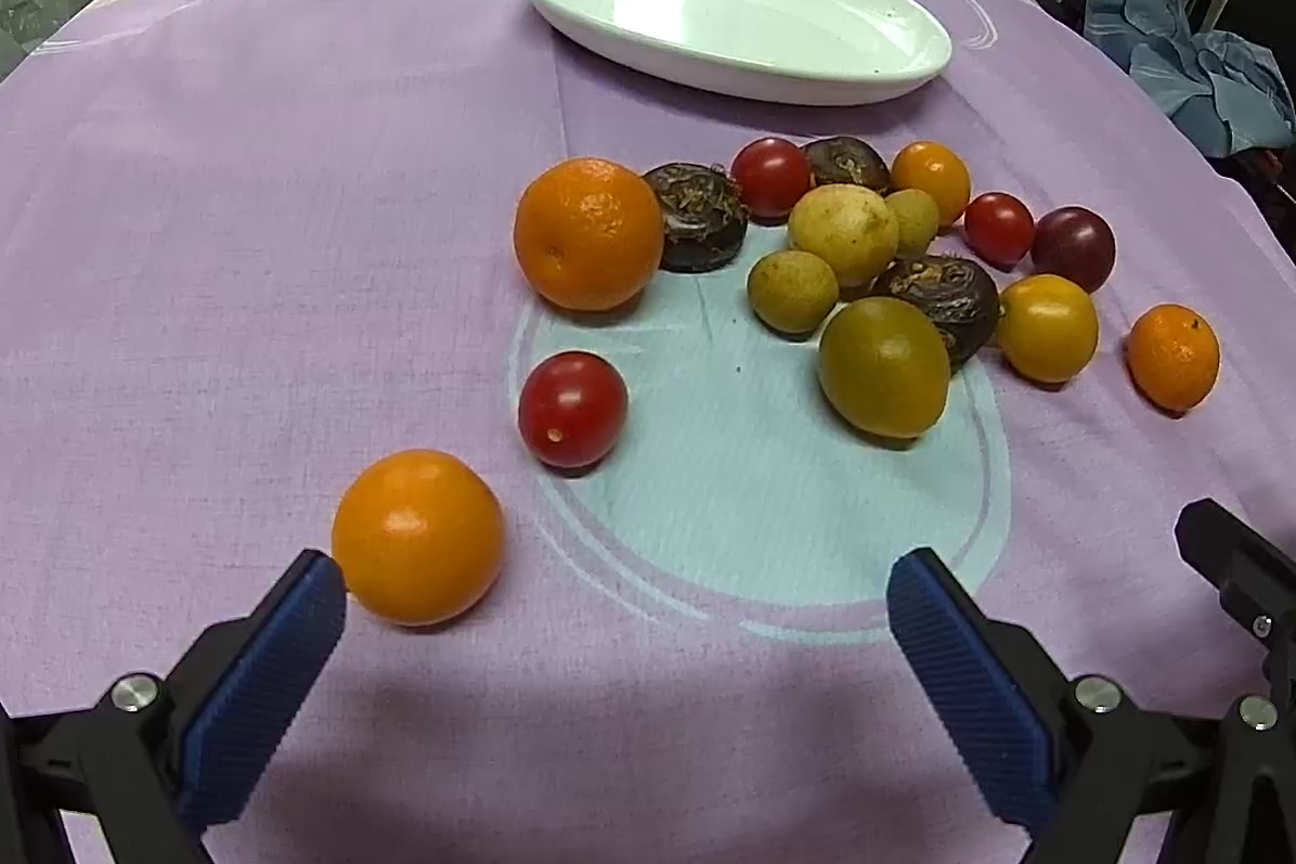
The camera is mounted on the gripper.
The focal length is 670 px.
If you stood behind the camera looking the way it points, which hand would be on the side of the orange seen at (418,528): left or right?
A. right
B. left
B.
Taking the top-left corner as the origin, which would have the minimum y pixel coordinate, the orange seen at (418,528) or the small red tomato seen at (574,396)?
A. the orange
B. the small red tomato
B.
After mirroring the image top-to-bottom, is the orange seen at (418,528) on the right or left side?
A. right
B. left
B.
